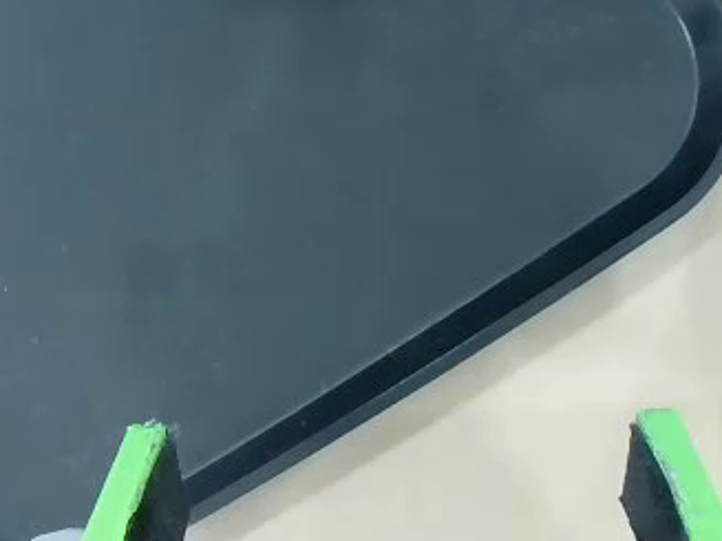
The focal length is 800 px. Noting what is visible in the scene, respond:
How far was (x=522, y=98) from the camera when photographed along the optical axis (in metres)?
0.251

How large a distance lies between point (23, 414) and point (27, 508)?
3.6 centimetres

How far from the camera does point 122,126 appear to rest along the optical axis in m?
0.273

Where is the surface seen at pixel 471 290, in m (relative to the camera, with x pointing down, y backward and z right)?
(0.006, -0.250, 0.035)

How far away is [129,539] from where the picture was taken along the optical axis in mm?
109

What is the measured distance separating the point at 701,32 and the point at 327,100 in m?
0.127

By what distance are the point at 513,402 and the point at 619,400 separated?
34mm

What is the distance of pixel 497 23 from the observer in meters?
0.253

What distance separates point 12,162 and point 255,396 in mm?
127

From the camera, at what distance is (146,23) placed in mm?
274

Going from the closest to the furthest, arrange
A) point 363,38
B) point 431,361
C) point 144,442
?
point 144,442, point 431,361, point 363,38

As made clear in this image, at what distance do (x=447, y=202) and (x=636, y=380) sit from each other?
0.084 metres

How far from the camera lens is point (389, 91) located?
25.8cm

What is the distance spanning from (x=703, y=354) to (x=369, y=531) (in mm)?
123

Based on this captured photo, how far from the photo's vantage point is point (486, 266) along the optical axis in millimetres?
250

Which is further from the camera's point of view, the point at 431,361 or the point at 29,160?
the point at 29,160

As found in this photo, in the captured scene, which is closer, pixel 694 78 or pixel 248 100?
pixel 694 78

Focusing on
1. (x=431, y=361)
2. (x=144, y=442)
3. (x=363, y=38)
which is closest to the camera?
(x=144, y=442)

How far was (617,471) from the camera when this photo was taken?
0.797 feet

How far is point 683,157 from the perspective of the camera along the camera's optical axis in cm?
24.0

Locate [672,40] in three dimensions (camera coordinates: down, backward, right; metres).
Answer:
(-0.075, -0.243, 0.103)

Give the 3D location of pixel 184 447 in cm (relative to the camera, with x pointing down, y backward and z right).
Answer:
(6.0, -26.3, -6.0)
